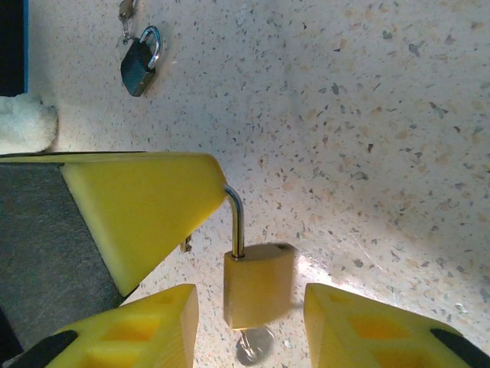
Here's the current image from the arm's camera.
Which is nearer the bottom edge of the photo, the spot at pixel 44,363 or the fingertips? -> The spot at pixel 44,363 is closer to the bottom edge than the fingertips.
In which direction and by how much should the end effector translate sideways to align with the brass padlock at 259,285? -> About 0.3 centimetres to the right.
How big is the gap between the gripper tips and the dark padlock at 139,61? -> 18.9 centimetres.
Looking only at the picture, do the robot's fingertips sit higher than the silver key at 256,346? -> Yes.
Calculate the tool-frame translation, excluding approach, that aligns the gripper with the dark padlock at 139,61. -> You'd move 7.8 centimetres to the left and 5.8 centimetres up.
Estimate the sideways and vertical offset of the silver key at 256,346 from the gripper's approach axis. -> To line the gripper up with the silver key at 256,346 in its own frame, it should move 0.5 centimetres to the right and 8.4 centimetres down.
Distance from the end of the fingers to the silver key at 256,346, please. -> Around 9.5 centimetres to the silver key at 256,346.
